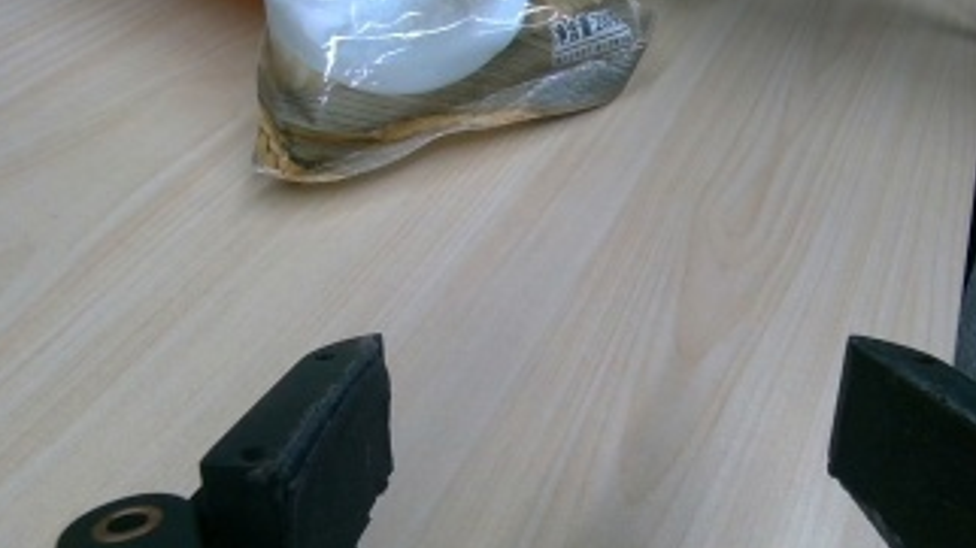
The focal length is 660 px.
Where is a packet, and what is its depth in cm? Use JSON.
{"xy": [410, 56], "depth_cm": 19.2}
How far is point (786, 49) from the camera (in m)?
0.269
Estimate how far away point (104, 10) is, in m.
0.233
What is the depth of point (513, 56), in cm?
20.6
